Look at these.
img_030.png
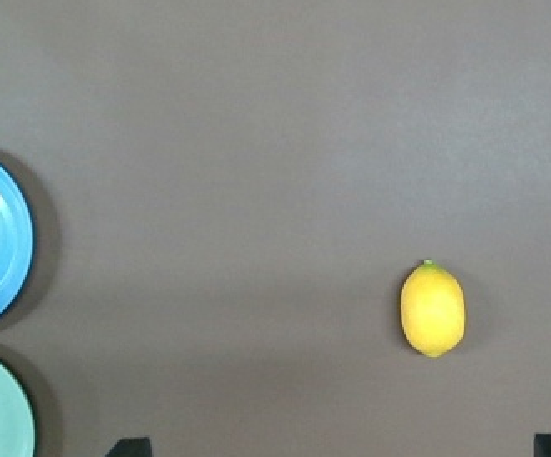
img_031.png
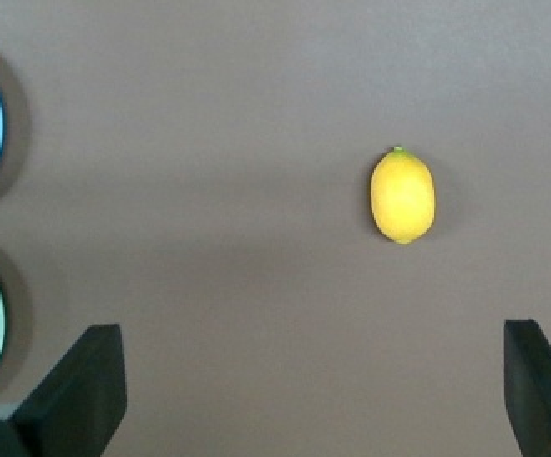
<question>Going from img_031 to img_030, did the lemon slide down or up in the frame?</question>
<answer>down</answer>
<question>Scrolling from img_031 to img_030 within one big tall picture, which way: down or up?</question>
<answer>up</answer>
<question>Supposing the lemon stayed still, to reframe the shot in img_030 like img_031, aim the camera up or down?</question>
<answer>down</answer>
